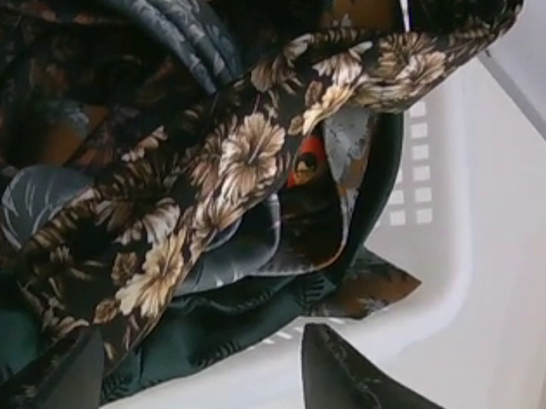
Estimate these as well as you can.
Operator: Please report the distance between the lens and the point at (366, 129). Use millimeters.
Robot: About 296mm
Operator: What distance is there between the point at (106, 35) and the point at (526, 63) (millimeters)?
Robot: About 394mm
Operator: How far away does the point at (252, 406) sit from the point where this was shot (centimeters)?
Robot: About 22.8cm
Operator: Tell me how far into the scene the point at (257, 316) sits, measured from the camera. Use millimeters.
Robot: About 256mm
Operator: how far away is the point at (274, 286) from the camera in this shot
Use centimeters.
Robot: About 27.2cm
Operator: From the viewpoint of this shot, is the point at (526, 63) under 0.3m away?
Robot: No
